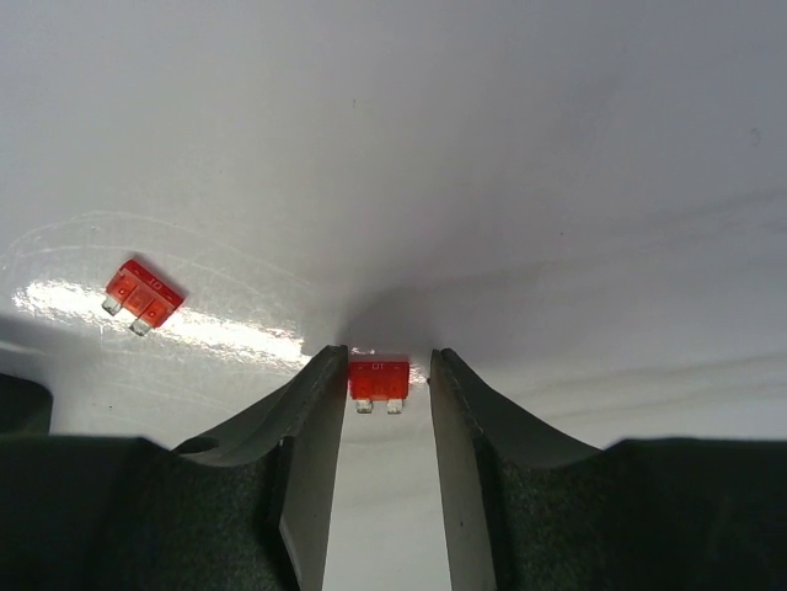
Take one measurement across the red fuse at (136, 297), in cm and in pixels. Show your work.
Actual size ≈ 1.9 cm
Edge pixels: (112, 279), (165, 319)
Apparent size = √((165 - 112)² + (319 - 279)²) = 66 px
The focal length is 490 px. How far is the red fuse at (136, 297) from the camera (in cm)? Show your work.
Depth = focal length × actual size / apparent size = 490 × 1.9 / 66 = 14.1 cm
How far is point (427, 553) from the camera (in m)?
0.188
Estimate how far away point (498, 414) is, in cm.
9.1
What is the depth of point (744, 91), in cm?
12.3
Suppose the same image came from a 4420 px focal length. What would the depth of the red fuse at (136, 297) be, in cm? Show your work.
Depth = focal length × actual size / apparent size = 4420 × 1.9 / 66 = 127.2 cm
